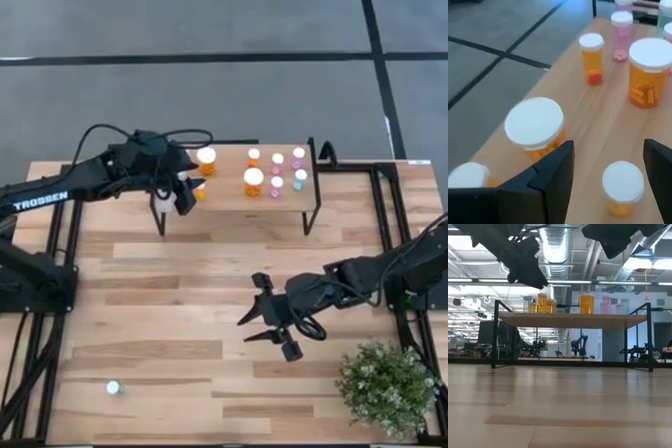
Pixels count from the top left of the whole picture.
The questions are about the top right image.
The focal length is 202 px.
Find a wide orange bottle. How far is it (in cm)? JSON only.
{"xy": [651, 70], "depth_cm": 18.9}
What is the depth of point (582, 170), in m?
0.198
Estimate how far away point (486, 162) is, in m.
0.211
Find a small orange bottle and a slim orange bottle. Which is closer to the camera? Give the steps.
Small orange bottle: at (623, 186), depth ≈ 12.7 cm
Slim orange bottle: at (591, 56), depth ≈ 23.0 cm
Compare the depths: 12.7 < 23.0
Closer: small orange bottle
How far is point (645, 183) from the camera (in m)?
0.185
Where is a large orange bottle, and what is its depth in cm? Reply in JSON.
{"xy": [536, 129], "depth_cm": 15.2}
